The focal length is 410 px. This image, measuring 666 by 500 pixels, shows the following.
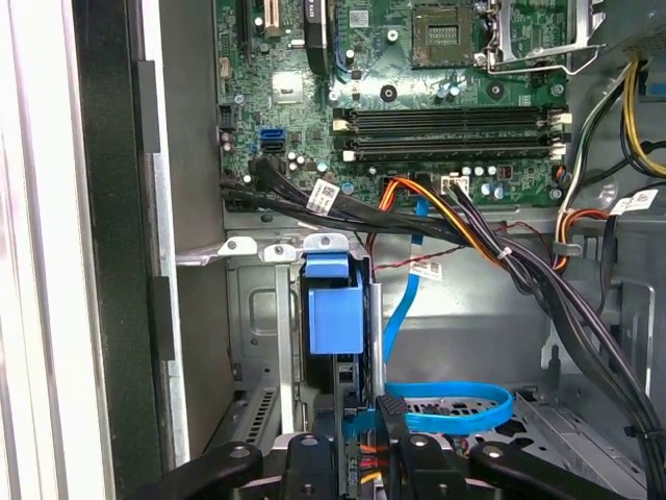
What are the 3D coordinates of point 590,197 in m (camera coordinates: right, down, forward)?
(0.191, -0.043, 0.302)

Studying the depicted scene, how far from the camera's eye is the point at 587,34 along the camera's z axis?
10.27 inches

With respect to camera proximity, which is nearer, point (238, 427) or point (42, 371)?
point (42, 371)

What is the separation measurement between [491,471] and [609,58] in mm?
285

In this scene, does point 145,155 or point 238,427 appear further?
point 238,427

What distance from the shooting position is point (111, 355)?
0.15 m

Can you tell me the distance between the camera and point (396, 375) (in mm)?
331

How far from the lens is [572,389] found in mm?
298

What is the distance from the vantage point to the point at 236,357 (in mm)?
321

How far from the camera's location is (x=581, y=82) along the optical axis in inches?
11.69

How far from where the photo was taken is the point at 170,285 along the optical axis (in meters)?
0.15

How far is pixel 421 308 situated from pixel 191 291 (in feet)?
0.58

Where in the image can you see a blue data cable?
(458, 424)

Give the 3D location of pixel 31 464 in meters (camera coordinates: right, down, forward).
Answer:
(-0.111, 0.077, 0.151)

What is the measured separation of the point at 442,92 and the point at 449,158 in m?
0.05

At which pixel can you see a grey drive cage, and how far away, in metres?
(261, 314), 0.319 metres

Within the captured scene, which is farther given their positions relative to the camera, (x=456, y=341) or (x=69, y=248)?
(x=456, y=341)

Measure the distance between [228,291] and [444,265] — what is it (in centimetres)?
16.9

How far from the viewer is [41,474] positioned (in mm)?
150
